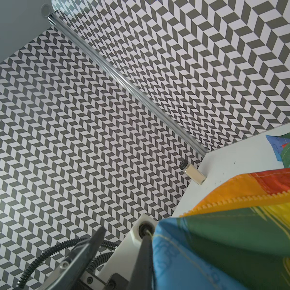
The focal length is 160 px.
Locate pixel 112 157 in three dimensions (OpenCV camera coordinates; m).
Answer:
(-0.144, 0.056, 0.738)

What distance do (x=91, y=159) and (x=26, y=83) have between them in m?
0.40

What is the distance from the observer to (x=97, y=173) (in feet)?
2.31

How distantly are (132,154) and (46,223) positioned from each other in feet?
1.40

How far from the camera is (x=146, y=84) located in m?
0.73

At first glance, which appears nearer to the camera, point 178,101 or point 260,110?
point 260,110

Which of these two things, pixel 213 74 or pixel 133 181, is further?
pixel 133 181

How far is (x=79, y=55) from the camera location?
2.599 ft

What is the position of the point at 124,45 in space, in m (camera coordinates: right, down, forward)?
(-0.072, -0.350, 0.626)

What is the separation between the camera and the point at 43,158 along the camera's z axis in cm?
65.5

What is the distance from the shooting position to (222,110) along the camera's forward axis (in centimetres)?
59.3

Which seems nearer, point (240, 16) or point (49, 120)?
point (240, 16)

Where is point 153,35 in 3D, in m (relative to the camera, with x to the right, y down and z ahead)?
(0.030, -0.327, 0.529)

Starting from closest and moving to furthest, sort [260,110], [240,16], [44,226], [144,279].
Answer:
[144,279] < [240,16] < [260,110] < [44,226]

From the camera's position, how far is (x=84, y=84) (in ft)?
2.54

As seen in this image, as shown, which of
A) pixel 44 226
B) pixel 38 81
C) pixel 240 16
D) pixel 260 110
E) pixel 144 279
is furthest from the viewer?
pixel 38 81

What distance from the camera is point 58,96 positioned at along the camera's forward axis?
0.73 meters

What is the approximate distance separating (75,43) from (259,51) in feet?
2.46

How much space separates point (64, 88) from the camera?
74.4 centimetres

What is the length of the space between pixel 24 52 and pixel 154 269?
0.94 m

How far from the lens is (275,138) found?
1.228 feet

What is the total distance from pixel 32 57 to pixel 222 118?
83.9cm

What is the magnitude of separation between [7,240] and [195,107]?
83.5 centimetres
